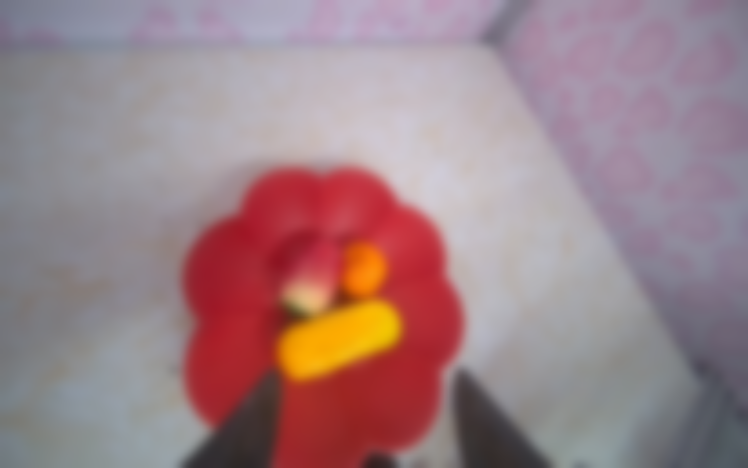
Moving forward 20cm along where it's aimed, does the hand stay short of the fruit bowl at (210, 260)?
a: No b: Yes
a
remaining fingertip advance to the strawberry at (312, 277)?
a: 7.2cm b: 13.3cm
b
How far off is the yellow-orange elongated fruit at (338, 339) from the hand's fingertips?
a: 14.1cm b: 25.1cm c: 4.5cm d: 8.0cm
a
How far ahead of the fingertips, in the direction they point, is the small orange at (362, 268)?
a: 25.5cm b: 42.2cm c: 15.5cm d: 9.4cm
c
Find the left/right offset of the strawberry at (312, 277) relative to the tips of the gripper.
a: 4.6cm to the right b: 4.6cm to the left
b
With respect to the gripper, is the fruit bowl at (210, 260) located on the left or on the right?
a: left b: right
a
